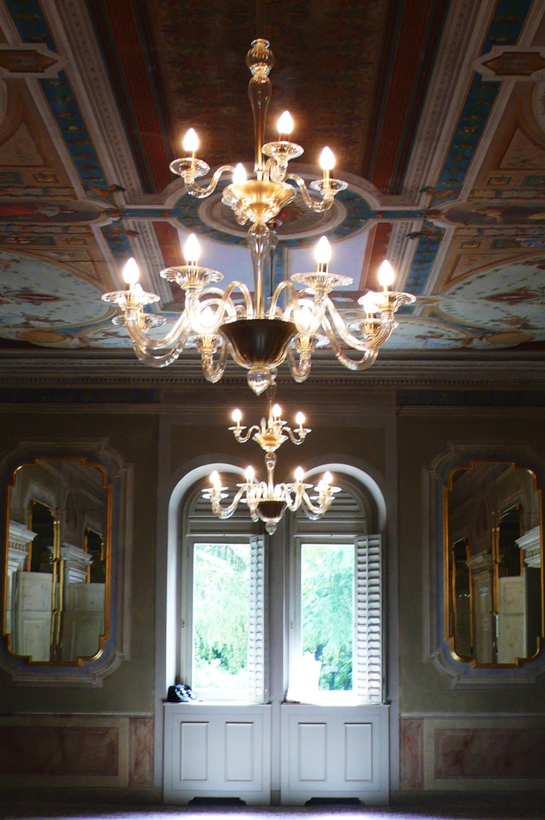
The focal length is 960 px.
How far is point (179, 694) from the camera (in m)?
7.949
